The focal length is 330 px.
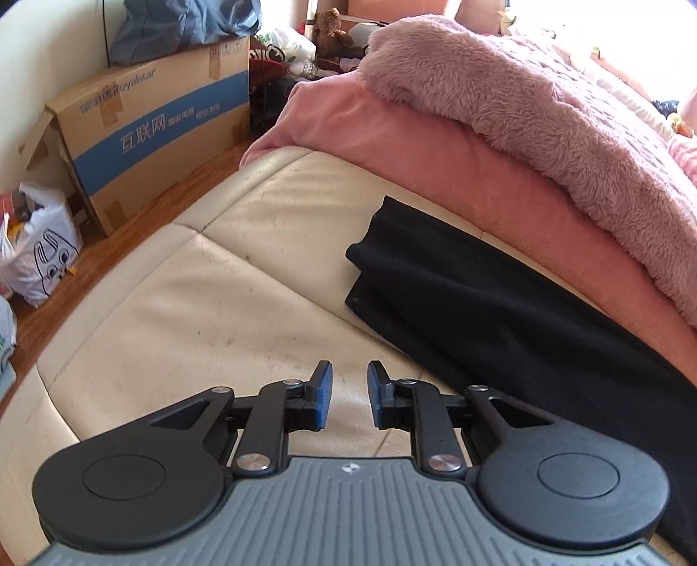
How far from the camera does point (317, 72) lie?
1045 millimetres

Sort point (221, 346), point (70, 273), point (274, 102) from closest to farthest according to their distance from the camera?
point (221, 346) → point (70, 273) → point (274, 102)

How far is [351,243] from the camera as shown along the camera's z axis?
9.70 inches

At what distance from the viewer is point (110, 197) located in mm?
672

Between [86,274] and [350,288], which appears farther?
[86,274]

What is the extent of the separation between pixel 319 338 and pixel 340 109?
0.27 metres

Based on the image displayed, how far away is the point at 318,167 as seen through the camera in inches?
11.82

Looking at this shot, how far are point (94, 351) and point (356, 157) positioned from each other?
29.3 centimetres

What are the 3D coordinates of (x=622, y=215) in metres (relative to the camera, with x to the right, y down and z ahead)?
(0.291, -0.079, 0.246)

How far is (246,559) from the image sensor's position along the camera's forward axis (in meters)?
0.04

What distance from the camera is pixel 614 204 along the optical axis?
9.60 inches

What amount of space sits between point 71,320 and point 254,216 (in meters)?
0.17

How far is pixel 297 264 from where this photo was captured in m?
0.23

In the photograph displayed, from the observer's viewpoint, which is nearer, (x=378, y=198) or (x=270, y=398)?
(x=270, y=398)

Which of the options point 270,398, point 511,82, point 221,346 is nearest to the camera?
point 270,398

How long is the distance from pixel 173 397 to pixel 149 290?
7.9 cm

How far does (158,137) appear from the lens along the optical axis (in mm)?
715

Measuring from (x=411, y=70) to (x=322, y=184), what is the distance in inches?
6.56

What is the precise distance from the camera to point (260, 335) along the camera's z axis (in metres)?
0.19

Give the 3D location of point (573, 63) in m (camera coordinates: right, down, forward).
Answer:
(1.269, -1.270, 1.149)

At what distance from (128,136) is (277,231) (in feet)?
2.37

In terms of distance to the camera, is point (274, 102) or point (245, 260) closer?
point (245, 260)

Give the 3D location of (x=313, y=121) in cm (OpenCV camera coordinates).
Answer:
(-3.9, -18.8, 32.9)
